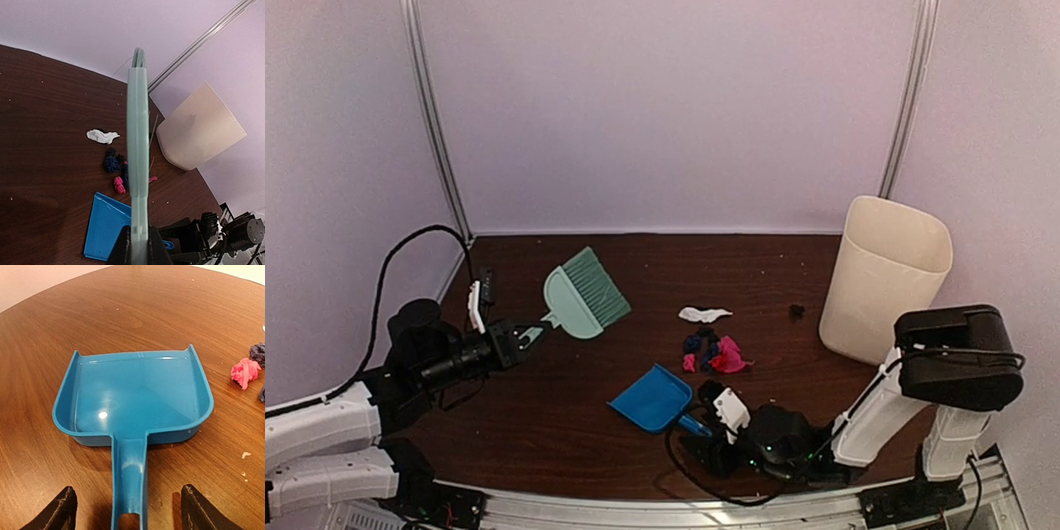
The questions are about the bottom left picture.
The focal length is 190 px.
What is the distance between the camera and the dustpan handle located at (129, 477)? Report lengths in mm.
approx. 108 mm

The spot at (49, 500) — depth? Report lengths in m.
approx. 0.107 m

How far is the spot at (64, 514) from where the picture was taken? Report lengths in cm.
approx. 7.1 cm

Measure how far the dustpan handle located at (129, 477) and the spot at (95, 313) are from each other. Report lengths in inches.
approx. 10.2 in

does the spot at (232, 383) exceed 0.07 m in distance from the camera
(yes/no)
yes

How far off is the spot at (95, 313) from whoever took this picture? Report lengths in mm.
approx. 279 mm

